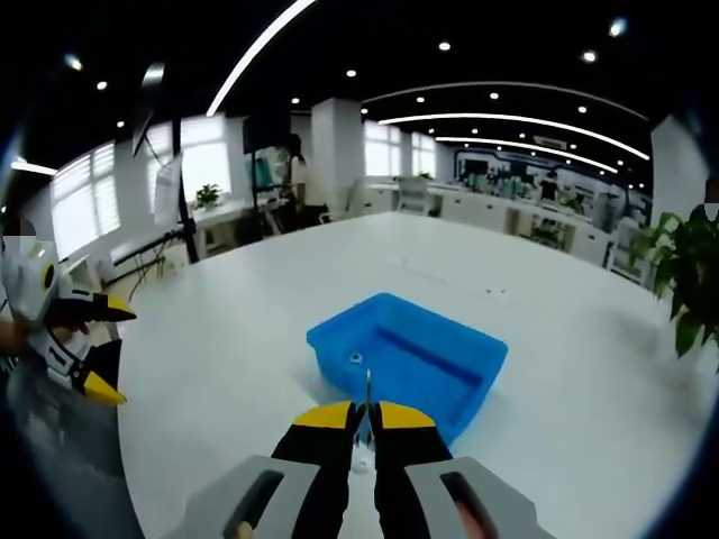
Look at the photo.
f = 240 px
Point column 520, row 163 is it farther from camera than point column 492, row 327? -> yes
I need to know which of point column 298, row 273 and point column 549, row 226 is farther from the camera. Reply in plain English. -> Point column 549, row 226 lies farther out.
What's the distance from my viewpoint to point column 218, row 137? Reply in plain English. -> About 302 centimeters from the camera.
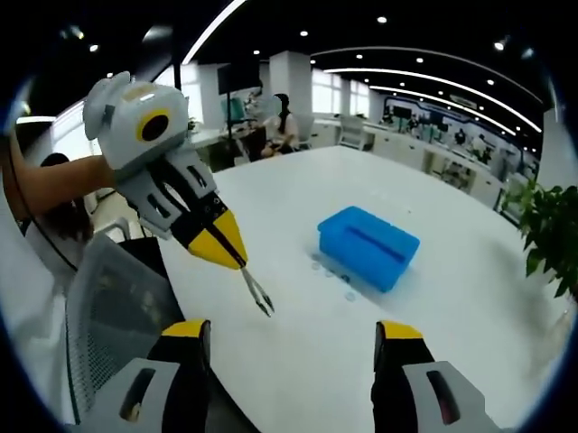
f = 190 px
Point column 376, row 233 is it farther from camera than point column 209, row 225? -> yes
I need to know which of the washers located at column 350, row 295 and the container located at column 369, row 245 is farther from the camera. Reply in plain English. -> The container lies farther out.
What's the distance from my viewpoint to point column 368, row 234? Reply in plain English. -> About 38 centimeters from the camera.
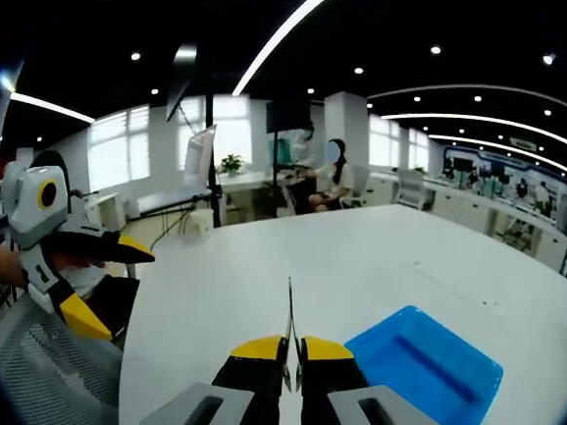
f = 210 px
Point column 200, row 166 is it farther from camera than point column 428, row 383? -> yes
I need to know which of point column 295, row 225 and point column 142, row 112 is farther from the camera. Reply in plain English. -> Point column 142, row 112 lies farther out.
What's the distance from my viewpoint to point column 331, row 229? Reply in plain English. -> About 65 centimeters from the camera.
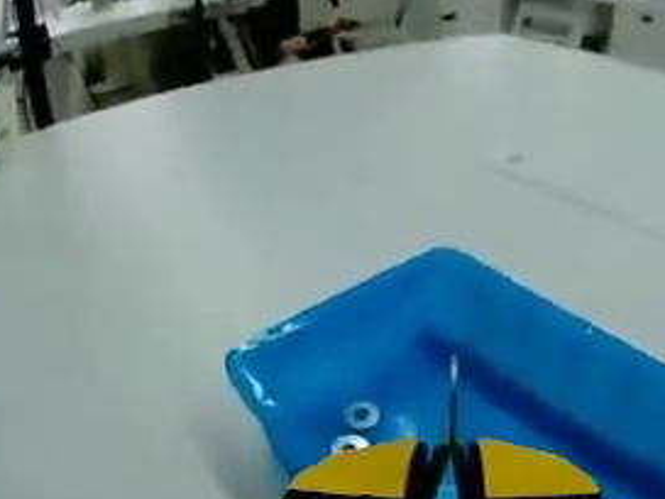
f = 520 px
The blue container located at column 595, row 392 is it farther from camera than point column 507, row 106? -> no
I need to know which of point column 531, row 55 and point column 294, row 470 is farther from the camera. Reply in plain English. -> Point column 531, row 55 lies farther out.
What's the distance from my viewpoint to point column 174, row 351? Reply in plain English. -> About 27 centimeters from the camera.
